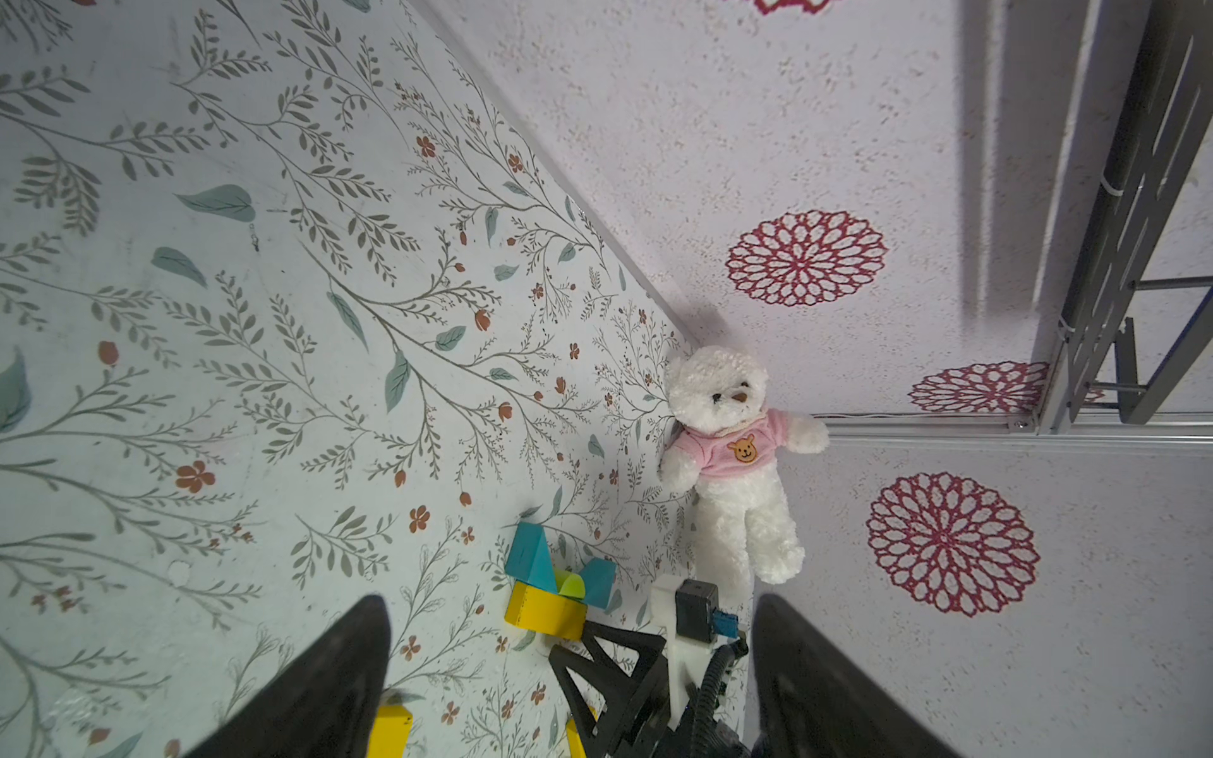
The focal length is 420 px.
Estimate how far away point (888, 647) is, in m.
0.697
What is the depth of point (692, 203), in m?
0.479
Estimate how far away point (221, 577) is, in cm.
21.8
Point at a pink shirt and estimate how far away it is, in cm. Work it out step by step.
Position in the image: (730, 453)
Opposite edges: (692, 456), (786, 436)
Size in the image = √((786 − 692)² + (456 − 436)²) = 96 px
Real size ≈ 13.2 cm
Distance from the camera = focal length × real size / size in the image = 420 × 13.2 / 96 = 57.8 cm
